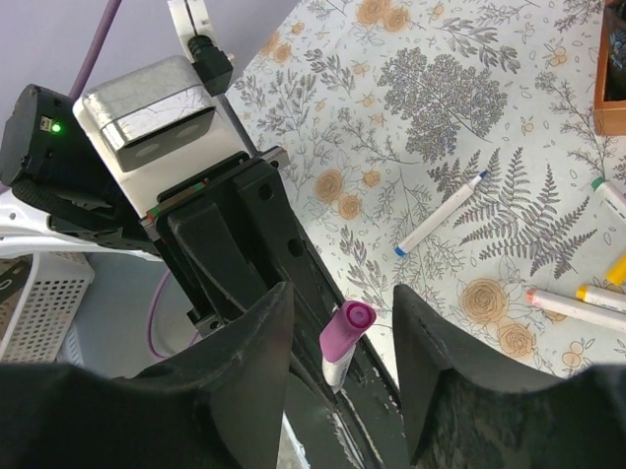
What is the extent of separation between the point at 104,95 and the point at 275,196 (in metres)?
0.083

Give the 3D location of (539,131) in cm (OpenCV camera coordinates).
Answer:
(19.9, -9.1, 36.1)

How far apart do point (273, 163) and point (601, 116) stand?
0.251 meters

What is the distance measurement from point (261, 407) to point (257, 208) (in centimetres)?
12.7

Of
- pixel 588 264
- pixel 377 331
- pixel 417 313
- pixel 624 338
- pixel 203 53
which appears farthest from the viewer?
pixel 377 331

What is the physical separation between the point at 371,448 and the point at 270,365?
0.350 metres

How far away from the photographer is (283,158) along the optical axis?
0.229 meters

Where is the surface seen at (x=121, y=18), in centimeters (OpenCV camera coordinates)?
(-24.1, -27.3, 55.8)

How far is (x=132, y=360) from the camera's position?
2.138 feet

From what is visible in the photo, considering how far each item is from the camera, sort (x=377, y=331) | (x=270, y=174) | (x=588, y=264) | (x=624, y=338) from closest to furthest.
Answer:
(x=270, y=174)
(x=624, y=338)
(x=588, y=264)
(x=377, y=331)

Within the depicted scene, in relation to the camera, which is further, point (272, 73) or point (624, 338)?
point (272, 73)

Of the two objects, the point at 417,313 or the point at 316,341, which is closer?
the point at 417,313

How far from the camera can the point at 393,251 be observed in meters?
0.413

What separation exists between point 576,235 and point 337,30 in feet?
1.225

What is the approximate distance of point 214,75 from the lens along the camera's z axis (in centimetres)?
18.0

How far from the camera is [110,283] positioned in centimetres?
73.0

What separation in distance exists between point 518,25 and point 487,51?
35 mm

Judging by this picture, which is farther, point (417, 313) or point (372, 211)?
point (372, 211)

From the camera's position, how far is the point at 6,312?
68.4 cm

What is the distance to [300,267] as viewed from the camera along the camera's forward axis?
0.219 m

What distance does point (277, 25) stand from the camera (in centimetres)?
61.5

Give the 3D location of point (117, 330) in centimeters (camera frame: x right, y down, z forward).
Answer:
(-30.5, 15.1, 69.1)

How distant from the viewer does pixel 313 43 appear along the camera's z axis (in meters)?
0.552
